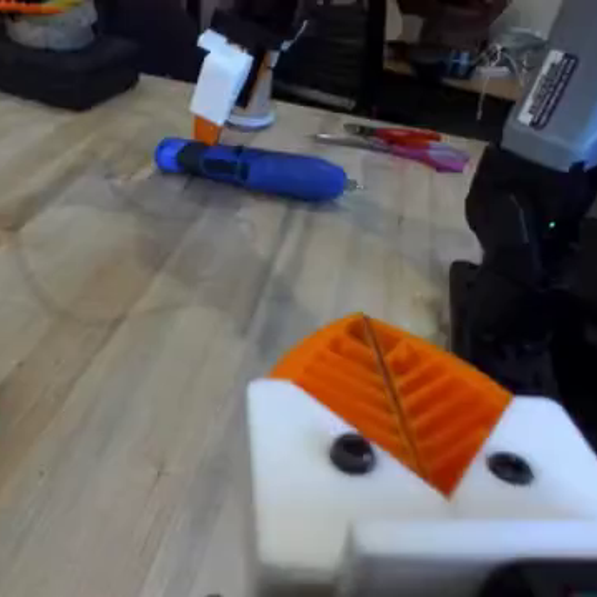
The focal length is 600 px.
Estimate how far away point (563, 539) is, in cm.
8.4
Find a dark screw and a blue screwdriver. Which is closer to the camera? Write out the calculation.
Dark screw: pixel (350, 448), depth ≈ 11.3 cm
Blue screwdriver: pixel (299, 176), depth ≈ 62.4 cm
Comparison: 11.3 < 62.4
Answer: dark screw
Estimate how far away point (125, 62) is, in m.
0.846
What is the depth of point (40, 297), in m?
0.465
